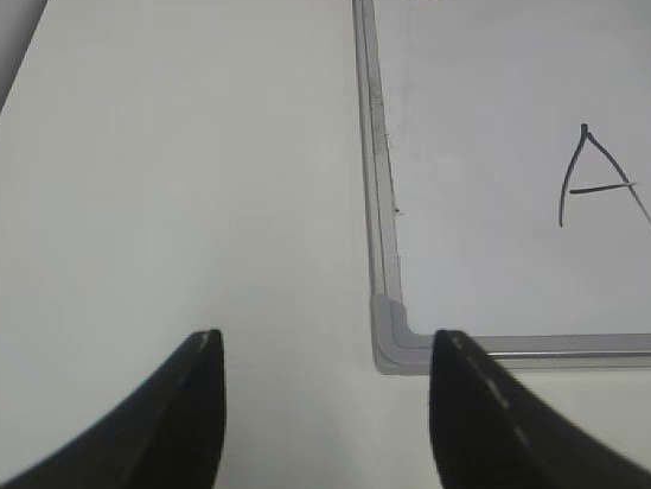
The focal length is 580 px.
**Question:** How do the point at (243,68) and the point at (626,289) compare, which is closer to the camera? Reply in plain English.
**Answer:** Of the two, the point at (243,68) and the point at (626,289), the one nearest the camera is the point at (626,289).

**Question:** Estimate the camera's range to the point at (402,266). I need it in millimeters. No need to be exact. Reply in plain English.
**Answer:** From the viewpoint of this photo, the point at (402,266) is 394 mm away.

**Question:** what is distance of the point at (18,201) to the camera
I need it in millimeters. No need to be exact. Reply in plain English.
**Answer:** The distance from the camera to the point at (18,201) comes out to 451 mm.

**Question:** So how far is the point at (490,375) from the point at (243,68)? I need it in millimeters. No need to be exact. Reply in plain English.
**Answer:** The point at (490,375) and the point at (243,68) are 482 mm apart.

